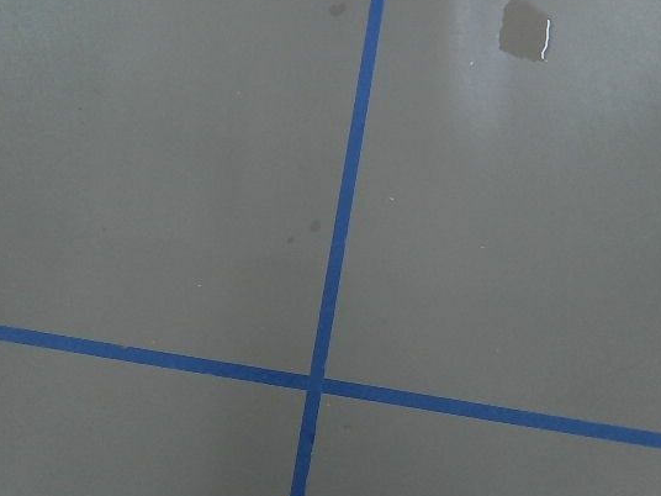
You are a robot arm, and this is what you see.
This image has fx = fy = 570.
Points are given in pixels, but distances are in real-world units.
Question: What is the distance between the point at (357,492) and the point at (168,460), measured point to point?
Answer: 0.128 m

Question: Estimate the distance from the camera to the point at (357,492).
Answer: 0.379 m

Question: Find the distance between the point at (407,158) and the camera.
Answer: 0.412 m

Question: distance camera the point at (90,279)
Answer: 0.406 m

